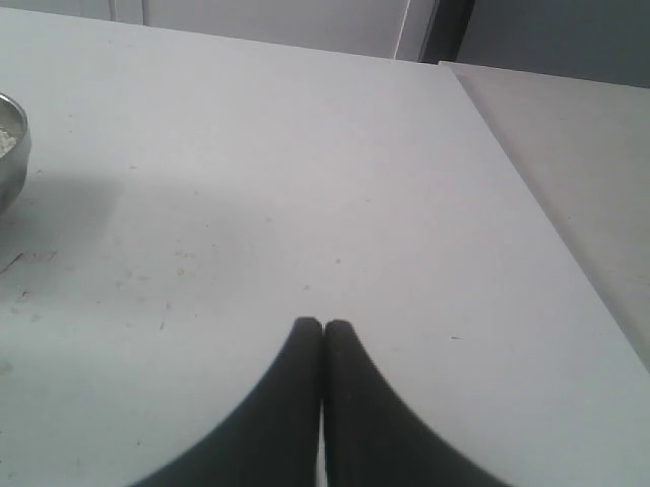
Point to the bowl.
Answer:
[9,152]

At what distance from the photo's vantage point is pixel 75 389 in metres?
0.272

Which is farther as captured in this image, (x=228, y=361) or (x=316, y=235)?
(x=316, y=235)

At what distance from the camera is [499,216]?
0.446 m

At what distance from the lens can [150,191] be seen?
0.415 meters

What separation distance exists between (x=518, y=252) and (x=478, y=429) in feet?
0.563

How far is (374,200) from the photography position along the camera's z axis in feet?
1.456

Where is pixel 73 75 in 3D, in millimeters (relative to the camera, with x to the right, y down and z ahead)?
(-277, -160, 560)

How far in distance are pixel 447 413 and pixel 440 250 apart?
144 mm

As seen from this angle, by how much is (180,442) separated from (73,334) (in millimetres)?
97

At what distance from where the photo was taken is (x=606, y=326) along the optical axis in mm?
353

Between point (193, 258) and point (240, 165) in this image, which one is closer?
point (193, 258)

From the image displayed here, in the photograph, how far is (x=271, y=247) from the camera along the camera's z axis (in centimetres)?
38.0

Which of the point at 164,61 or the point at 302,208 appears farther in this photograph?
the point at 164,61

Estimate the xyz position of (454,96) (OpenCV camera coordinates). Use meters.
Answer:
(0.169, -0.159, 0.649)

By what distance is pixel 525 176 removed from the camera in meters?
0.514

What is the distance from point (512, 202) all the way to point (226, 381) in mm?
312

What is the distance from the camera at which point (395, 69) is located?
2.297ft
